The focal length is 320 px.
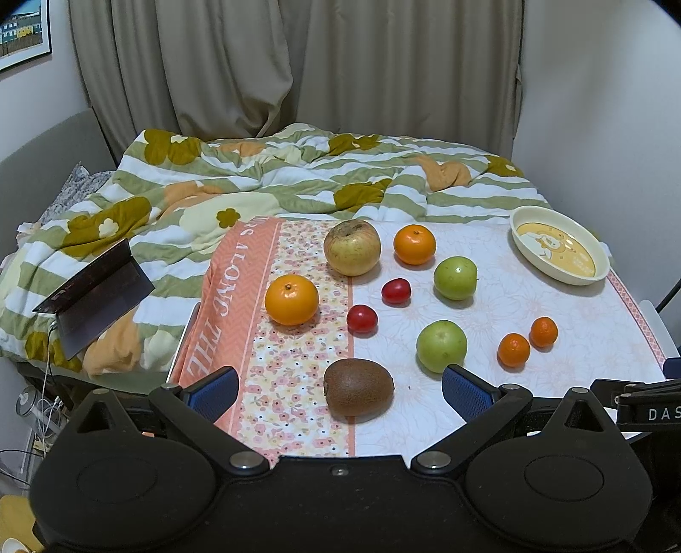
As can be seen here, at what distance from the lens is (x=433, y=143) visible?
127.8 cm

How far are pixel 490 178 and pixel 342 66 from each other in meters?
0.85

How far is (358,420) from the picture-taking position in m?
0.28

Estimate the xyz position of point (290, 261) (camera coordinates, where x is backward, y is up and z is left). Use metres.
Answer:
(-0.431, 0.048, 0.069)

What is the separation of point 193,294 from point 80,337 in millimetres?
334

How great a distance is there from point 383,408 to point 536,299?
0.878 feet

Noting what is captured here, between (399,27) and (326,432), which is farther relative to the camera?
(399,27)

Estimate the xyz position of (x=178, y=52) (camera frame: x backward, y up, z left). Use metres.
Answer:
(-0.951, 1.075, 0.713)

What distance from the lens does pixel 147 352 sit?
1.958 feet

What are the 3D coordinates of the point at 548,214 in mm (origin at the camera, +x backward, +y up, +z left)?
(-491, 155, -391)

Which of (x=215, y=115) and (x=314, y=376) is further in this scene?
(x=215, y=115)

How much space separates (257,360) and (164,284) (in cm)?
49.0

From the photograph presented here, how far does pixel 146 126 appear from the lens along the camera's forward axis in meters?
1.20

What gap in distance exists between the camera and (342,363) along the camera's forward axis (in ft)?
0.90

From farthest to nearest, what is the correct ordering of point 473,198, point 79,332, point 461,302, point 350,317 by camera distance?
1. point 473,198
2. point 79,332
3. point 461,302
4. point 350,317

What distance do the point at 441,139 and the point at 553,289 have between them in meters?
1.36

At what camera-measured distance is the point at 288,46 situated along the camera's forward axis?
3.448 ft

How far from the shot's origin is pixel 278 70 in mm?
1082

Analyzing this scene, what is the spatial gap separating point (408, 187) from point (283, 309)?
69.0 cm

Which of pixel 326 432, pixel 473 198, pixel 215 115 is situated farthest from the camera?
pixel 215 115

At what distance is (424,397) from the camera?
290 mm

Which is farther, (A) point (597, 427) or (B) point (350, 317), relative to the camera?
(B) point (350, 317)

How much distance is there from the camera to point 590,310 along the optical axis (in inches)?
14.25
